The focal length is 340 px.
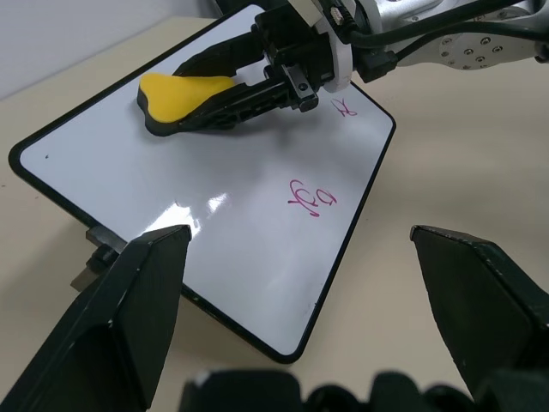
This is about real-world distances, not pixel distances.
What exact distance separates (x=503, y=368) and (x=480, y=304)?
12 millimetres

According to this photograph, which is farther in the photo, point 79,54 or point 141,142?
point 79,54

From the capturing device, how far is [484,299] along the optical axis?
0.230 feet

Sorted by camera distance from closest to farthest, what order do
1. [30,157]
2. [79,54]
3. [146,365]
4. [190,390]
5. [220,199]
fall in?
[190,390], [146,365], [30,157], [220,199], [79,54]

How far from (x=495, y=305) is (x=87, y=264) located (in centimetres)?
16.5

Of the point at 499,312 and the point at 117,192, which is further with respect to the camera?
the point at 117,192

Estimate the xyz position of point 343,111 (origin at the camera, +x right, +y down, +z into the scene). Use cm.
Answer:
(6.5, -9.3, 31.8)

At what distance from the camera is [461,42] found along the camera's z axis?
22.5 cm

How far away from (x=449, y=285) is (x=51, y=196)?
178 millimetres

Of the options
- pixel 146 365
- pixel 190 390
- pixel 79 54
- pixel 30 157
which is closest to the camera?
pixel 190 390

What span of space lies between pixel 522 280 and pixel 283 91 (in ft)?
0.58

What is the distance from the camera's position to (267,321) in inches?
7.75

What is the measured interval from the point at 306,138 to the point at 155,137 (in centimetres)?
12.2

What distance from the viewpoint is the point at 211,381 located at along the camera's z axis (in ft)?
0.16

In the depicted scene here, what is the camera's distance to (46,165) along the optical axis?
17.0cm

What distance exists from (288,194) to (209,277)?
3.41 inches

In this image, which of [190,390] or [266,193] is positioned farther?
[266,193]

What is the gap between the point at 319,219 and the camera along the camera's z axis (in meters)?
0.25

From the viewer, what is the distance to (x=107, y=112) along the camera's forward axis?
19.9 centimetres

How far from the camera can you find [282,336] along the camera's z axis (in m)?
0.20

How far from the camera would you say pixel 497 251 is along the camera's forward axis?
73 mm

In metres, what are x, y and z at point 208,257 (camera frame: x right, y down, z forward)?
(-0.038, 0.027, 0.195)

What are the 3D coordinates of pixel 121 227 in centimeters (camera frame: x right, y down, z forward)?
(-8.1, 0.9, 17.7)
